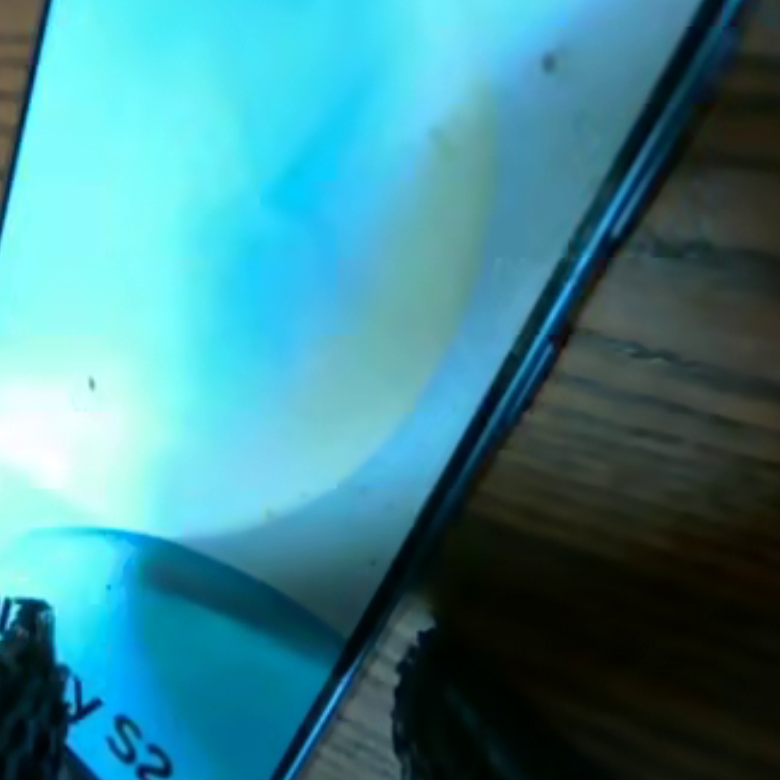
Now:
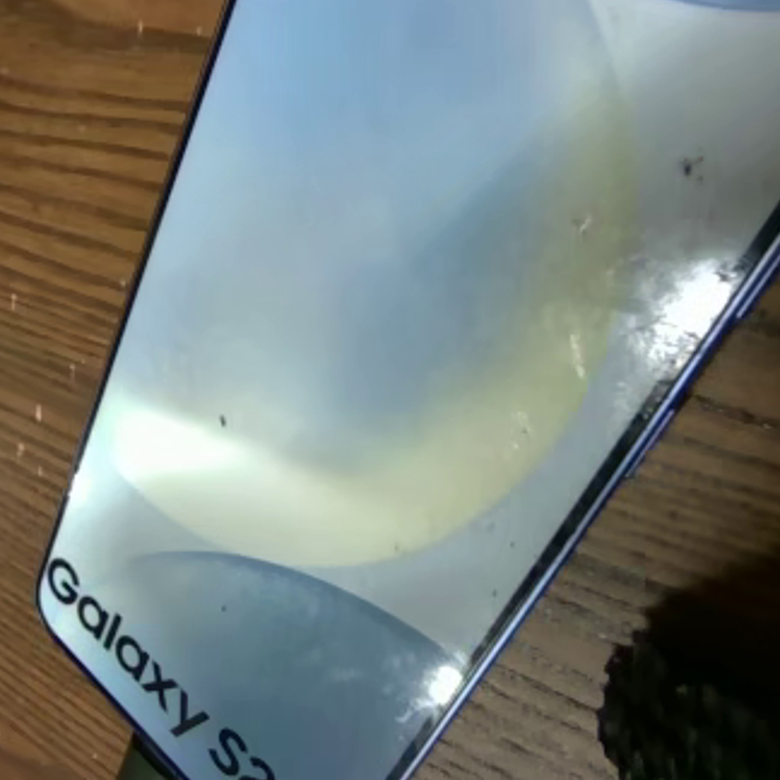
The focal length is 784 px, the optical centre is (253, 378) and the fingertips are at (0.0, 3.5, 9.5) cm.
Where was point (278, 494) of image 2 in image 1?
[151, 462]
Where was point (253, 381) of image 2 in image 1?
[122, 342]
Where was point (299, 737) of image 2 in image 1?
[193, 721]
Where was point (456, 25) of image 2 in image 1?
out of view
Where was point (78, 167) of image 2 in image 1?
out of view
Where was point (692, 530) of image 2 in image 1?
[584, 480]
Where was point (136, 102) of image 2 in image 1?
out of view
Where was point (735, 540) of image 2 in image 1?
[629, 488]
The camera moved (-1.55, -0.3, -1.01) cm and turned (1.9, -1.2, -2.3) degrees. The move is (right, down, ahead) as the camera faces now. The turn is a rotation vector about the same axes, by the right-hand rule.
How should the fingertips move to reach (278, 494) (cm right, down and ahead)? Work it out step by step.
In image 1: (151, 462)
Lens distortion: small
Without the rotation = (151, 462) rotated by (-1.9, 1.2, 2.3) degrees = (163, 484)
Disparity in x = 163 − 278 = -115 px
Pixels from centre = 163 − 253 = -90 px
Depth = (focal length × move right − pixels from centre × move ahead) / disparity = (784 × (-1.55) − (-90) × (-1.01)) / (-115) = (-1215.2 − 90.9) / (-115) = -1306.1 / (-115) = 11.4 cm
Right of the camera = (x − centre x) × depth / focal length = (278 − 253) × 11.4 / 784 = 0.4 cm
Down from the camera = (y − centre y) × depth / focal length = (494 − 378) × 11.4 / 784 = 1.7 cm
Offset = (right, down, depth) − fingertips = (0.4, 1.7, 11.4) − (0.0, 3.5, 9.5) = (0.4, -1.8, 1.9) cm
Would closing now pinch that exact spot? no
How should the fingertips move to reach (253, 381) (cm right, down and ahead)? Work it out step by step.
In image 1: (122, 342)
Lens distortion: small
Without the rotation = (122, 342) rotated by (-1.9, 1.2, 2.3) degrees = (140, 363)
Disparity in x = 140 − 253 = -113 px
Pixels from centre = 140 − 253 = -113 px
Depth = (focal length × move right − pixels from centre × move ahead) / disparity = (784 × (-1.55) − (-113) × (-1.01)) / (-113) = (-1215.2 − 114.13) / (-113) = -1329.33 / (-113) = 11.8 cm
Right of the camera = (x − centre x) × depth / focal length = (253 − 253) × 11.8 / 784 = 0.0 cm
Down from the camera = (y − centre y) × depth / focal length = (381 − 378) × 11.8 / 784 = 0.0 cm
Offset = (right, down, depth) − fingertips = (0.0, 0.0, 11.8) − (0.0, 3.5, 9.5) = (0.0, -3.5, 2.3) cm
Would closing now pinch that exact spot? no
